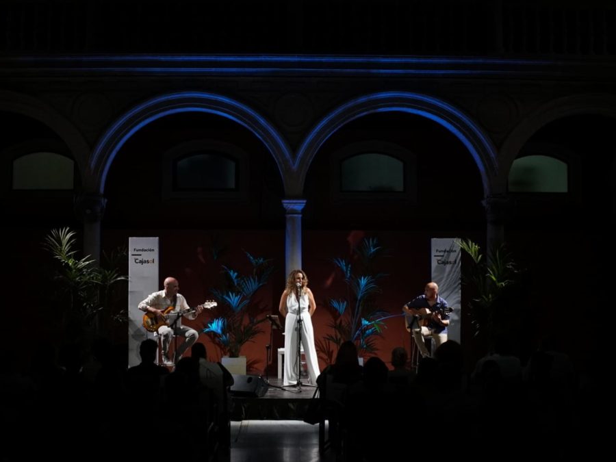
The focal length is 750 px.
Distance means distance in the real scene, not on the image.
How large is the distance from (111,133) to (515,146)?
257 inches

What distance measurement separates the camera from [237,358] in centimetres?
1255

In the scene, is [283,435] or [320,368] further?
[320,368]

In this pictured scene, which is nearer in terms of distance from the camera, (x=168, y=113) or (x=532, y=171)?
(x=168, y=113)

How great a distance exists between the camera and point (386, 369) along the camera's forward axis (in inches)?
246

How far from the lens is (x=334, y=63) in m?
12.1

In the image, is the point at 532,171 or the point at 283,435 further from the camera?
the point at 532,171

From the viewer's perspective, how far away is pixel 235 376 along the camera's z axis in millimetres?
8972

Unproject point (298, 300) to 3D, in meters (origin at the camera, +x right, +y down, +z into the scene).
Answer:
(-0.16, 1.09, 11.77)

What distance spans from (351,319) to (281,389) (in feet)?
7.90

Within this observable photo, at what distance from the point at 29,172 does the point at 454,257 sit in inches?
327

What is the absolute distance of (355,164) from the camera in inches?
577

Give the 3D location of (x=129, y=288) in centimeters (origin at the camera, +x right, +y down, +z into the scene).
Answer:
(-321, 103, 1343)

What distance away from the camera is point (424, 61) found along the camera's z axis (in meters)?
12.1

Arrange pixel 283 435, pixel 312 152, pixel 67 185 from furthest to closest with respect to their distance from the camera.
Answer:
1. pixel 67 185
2. pixel 312 152
3. pixel 283 435

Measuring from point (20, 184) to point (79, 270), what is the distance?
3.94 metres

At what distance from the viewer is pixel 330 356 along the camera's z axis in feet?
44.7

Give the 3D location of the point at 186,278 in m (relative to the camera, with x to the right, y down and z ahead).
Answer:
(-2.22, 0.86, 13.69)

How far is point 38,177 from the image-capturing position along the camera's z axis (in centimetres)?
1456

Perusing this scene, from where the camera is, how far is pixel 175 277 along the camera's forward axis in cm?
1370

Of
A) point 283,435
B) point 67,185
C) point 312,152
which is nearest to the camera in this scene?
point 283,435

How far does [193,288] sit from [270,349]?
70.6 inches

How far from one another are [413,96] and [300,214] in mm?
2650
